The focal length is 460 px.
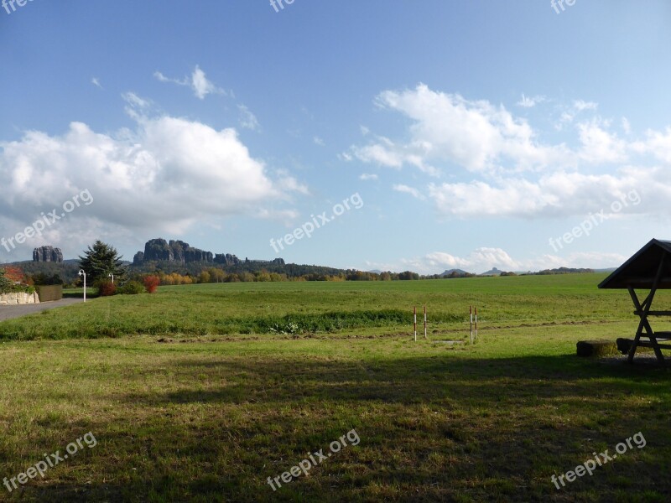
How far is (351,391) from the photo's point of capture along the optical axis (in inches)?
354

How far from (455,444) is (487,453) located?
0.44m

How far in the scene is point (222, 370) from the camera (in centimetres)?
1164

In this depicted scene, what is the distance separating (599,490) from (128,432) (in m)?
5.98

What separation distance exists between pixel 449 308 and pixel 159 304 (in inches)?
892

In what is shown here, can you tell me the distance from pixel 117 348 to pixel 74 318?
31.9ft

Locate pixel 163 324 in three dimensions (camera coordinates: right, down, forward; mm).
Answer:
(-8472, 3583, 22828)

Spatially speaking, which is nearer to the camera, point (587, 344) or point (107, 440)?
point (107, 440)

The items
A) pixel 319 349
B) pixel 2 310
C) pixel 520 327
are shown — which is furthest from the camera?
pixel 2 310

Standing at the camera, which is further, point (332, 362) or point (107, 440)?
point (332, 362)

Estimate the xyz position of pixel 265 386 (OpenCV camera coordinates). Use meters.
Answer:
(-1.44, 2.79, 9.51)

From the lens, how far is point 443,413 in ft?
24.0

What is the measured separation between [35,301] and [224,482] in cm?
5840

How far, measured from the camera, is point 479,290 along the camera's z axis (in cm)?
6084

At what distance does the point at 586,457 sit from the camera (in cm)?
557

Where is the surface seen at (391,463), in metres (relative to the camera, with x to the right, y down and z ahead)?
(0.66, 2.50, 5.45)

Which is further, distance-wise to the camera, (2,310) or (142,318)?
(2,310)

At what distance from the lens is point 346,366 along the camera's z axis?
11977 millimetres

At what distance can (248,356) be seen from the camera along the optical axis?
1409 cm

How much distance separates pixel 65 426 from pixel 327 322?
18.7 m

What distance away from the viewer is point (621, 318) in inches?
1107

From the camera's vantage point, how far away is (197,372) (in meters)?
11.3

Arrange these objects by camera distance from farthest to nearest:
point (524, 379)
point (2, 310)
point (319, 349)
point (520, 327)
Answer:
point (2, 310)
point (520, 327)
point (319, 349)
point (524, 379)
